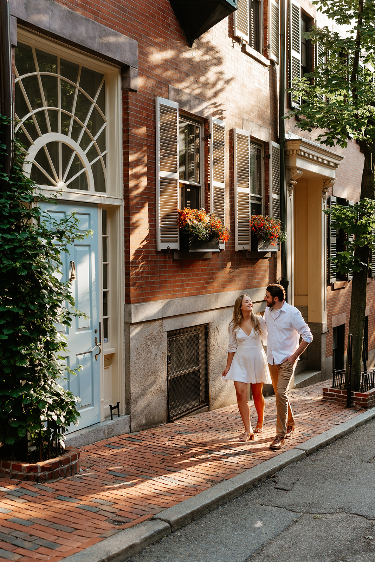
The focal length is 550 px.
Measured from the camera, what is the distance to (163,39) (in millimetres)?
7824

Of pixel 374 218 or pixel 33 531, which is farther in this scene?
pixel 374 218

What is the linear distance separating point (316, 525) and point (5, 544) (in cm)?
249

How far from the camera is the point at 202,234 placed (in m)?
8.20

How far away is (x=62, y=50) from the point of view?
6207mm

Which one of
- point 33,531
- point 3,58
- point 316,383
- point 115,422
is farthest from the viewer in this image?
point 316,383

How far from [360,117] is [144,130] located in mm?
4360

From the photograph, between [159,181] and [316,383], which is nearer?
[159,181]

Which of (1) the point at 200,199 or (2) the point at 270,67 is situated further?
(2) the point at 270,67

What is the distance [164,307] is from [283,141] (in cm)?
551

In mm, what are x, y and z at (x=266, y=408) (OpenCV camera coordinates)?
(1354, 2181, 9492)

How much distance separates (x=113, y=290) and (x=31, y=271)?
2148 mm

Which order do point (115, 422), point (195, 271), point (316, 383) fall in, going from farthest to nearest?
1. point (316, 383)
2. point (195, 271)
3. point (115, 422)

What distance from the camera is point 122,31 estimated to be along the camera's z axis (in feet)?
22.9

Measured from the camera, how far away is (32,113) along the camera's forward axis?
5863 mm

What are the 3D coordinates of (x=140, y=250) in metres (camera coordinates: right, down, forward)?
(-0.62, -0.40, 7.32)

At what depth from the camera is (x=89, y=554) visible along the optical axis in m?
3.82

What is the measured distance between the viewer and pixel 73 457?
545 centimetres

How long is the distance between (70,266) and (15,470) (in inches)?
88.9

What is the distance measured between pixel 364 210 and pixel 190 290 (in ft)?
11.5

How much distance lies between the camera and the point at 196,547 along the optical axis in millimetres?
4262

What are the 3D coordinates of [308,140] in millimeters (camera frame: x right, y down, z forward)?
(2721, -3177, 12516)

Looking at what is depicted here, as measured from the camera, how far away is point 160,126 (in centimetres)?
767
